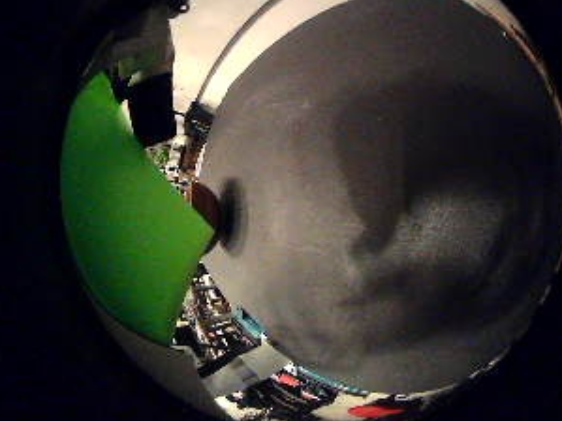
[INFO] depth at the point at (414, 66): 5 cm
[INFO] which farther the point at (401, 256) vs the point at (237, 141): the point at (237, 141)
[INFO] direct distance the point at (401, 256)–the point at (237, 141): 41 cm
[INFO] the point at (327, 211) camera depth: 15 cm
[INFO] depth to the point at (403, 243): 9 cm
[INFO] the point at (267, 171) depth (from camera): 24 cm
